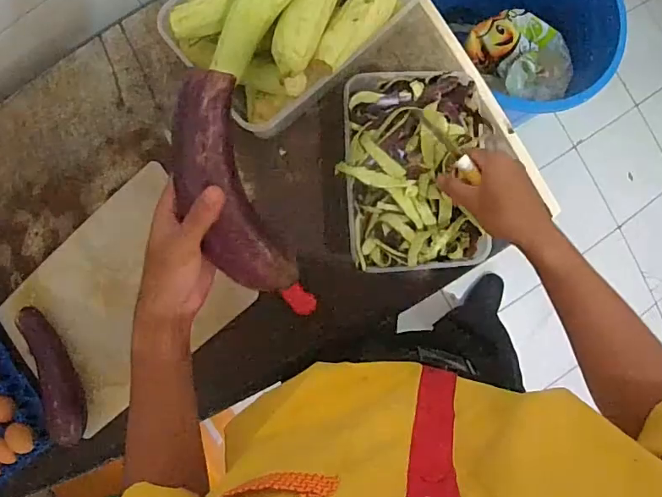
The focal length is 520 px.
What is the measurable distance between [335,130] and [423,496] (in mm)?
480

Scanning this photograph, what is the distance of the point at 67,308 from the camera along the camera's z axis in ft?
2.033

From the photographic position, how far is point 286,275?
458mm

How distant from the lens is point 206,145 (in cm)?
38.8

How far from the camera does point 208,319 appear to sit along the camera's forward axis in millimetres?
613

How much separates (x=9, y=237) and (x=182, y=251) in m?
0.409

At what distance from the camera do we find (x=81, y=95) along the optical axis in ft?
2.124

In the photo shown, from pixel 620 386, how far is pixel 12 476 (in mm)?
755

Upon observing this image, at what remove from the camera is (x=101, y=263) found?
63.2 cm

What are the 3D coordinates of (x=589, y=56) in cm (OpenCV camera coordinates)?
(59.1, -42.5, 102.3)

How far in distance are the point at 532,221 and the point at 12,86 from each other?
0.733m

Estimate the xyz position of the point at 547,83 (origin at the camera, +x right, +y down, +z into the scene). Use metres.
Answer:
(0.494, -0.366, 1.070)

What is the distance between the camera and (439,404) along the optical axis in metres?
0.397

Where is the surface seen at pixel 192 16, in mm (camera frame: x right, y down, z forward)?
(-157, -248, 514)

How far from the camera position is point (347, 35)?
0.532m

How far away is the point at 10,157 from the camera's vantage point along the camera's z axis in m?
0.642
